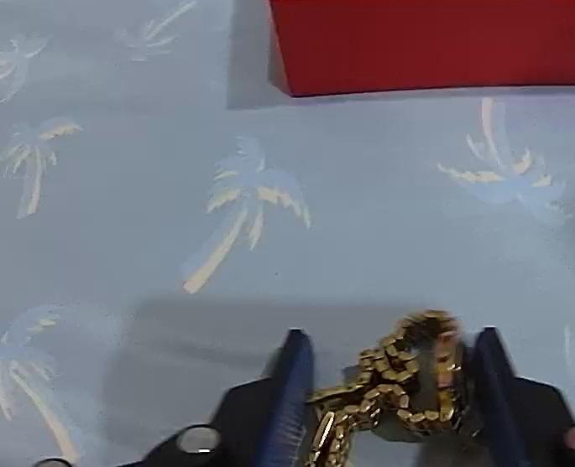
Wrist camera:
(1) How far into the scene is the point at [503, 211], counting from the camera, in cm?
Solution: 14.7cm
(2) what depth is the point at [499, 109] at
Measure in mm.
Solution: 171mm
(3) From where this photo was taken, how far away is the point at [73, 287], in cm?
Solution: 15.5cm
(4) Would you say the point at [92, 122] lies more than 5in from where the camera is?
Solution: yes
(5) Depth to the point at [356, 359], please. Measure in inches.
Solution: 5.1in
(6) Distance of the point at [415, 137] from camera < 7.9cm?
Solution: no
